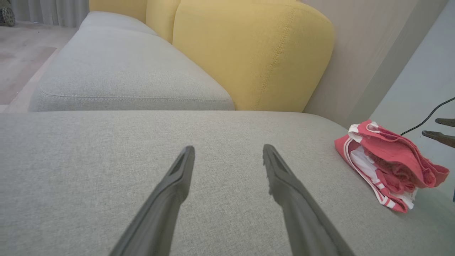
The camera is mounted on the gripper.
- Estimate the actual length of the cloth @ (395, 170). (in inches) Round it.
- 5 in
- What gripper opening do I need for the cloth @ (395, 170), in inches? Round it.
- 4 in
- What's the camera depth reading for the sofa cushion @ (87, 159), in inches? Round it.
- 7 in
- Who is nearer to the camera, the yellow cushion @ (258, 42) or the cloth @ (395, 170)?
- the cloth
